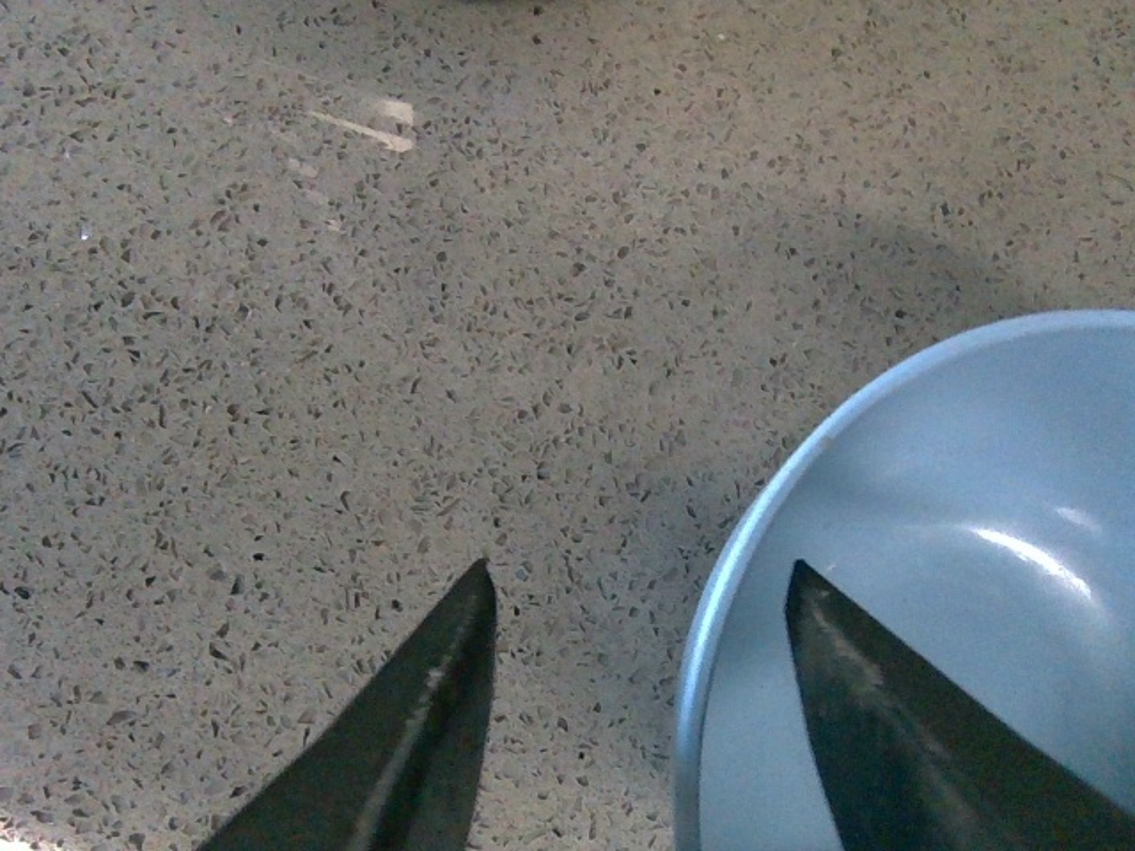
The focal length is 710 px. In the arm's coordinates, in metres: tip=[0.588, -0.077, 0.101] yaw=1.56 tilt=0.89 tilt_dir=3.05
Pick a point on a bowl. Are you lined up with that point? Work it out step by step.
Bowl: at (960, 515)
Spot straight below the gripper: (583, 617)
Offset right in the image ≈ 0.072 m
Offset up in the image ≈ 0.020 m
Image right, in the arm's axes = (cos(yaw), sin(yaw)) = (cos(1.56), sin(1.56)) = (0.011, 1.000)
Image up, in the arm's axes = (-sin(yaw), cos(yaw)) = (-1.000, 0.011)
Move = offset right × image right + offset up × image up = 0.072 × (0.011, 1.000) + 0.020 × (-1.000, 0.011) = (-0.019, 0.072) m
New position = tip + move = (0.588, -0.077) + (-0.019, 0.072) = (0.569, -0.005) m
Length of the move = √((-0.019)² + 0.072²) = 0.074 m
Lined up (within 0.02 m)? 0.074 ≥ 0.02, so no
